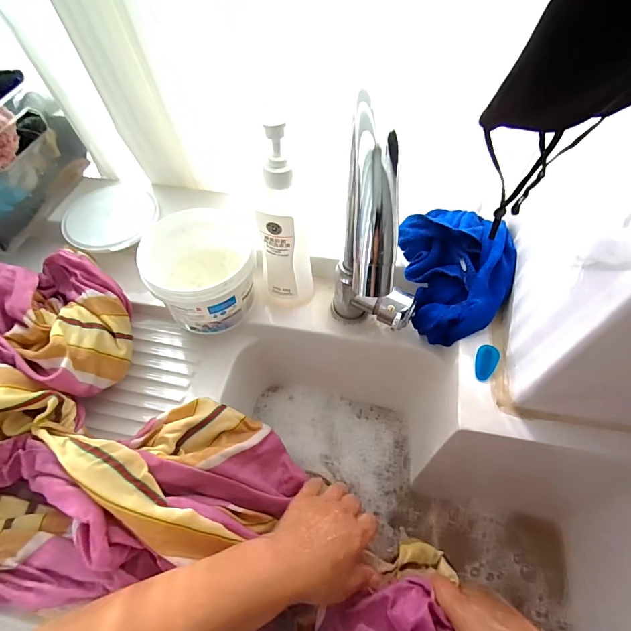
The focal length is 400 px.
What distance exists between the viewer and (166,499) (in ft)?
1.16

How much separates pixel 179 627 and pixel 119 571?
96mm

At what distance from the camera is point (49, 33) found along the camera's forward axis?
452 millimetres

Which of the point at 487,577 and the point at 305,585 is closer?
the point at 305,585

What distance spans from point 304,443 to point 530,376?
0.29 meters

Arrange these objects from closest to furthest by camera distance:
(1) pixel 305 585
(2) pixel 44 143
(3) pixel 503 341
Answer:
(1) pixel 305 585
(3) pixel 503 341
(2) pixel 44 143

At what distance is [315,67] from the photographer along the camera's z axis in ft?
1.66

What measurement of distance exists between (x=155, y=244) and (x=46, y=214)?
205mm

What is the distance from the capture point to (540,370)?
13.87 inches

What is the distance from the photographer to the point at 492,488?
0.51 meters

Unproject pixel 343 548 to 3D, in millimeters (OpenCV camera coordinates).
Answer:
(24, 205, 351)

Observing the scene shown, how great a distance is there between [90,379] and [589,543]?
0.57m

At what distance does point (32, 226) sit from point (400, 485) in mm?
588

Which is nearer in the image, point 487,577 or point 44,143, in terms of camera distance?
point 487,577

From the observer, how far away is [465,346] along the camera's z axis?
0.43 metres

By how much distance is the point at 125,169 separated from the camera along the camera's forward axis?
1.946ft

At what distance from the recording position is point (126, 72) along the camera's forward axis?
43.8cm

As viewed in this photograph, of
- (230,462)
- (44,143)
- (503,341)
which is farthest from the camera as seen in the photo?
(44,143)

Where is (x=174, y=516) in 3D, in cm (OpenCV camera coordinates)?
(-11.9, 17.0, 33.8)

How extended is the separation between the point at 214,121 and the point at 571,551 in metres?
0.68

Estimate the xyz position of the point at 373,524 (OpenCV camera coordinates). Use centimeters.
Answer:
(5.8, 20.9, 40.0)

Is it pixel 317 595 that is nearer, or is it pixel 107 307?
pixel 317 595

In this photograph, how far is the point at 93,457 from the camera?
0.34 meters
